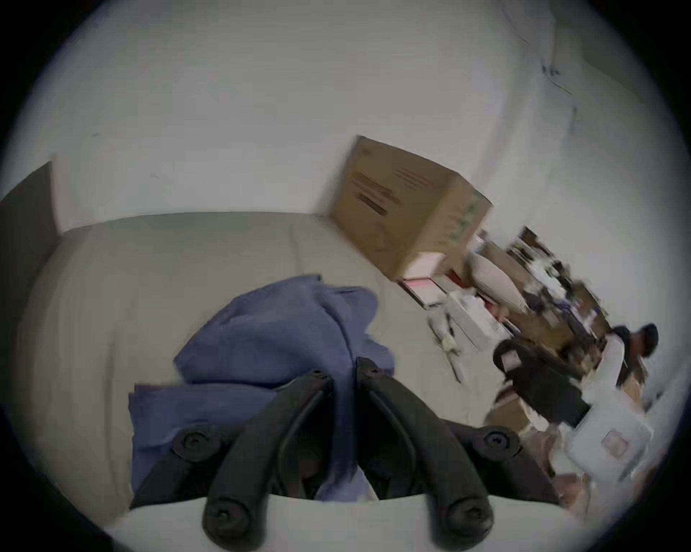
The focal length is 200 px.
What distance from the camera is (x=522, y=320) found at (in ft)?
3.376

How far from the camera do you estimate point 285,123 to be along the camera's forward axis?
69.3cm

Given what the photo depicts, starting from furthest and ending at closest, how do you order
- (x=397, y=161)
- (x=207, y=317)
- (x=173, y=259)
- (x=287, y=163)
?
1. (x=287, y=163)
2. (x=397, y=161)
3. (x=173, y=259)
4. (x=207, y=317)

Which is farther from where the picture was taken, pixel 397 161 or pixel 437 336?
pixel 397 161

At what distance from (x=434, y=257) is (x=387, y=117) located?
79.7cm

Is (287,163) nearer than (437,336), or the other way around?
(437,336)

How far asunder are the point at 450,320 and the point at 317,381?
0.772 m

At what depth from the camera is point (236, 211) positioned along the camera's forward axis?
0.847m

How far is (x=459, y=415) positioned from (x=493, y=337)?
412 mm

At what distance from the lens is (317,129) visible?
0.780 meters

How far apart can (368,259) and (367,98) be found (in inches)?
32.18

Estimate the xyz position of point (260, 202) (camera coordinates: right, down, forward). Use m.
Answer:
(-0.413, -0.357, 0.892)

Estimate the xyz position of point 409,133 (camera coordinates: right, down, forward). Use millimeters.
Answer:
(381, -864, 997)

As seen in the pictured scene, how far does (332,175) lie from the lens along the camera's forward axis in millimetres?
1003

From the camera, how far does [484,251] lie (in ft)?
4.375

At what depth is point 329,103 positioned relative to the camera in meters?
0.708

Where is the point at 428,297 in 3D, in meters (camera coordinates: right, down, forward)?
(0.354, 0.087, 0.833)

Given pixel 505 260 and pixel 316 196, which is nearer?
pixel 316 196

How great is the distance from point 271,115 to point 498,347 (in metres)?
0.994

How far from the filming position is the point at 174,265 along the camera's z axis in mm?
462

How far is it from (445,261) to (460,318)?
1.215 feet

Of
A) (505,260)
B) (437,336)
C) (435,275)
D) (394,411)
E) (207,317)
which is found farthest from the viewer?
(505,260)

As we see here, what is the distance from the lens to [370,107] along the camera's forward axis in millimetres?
803
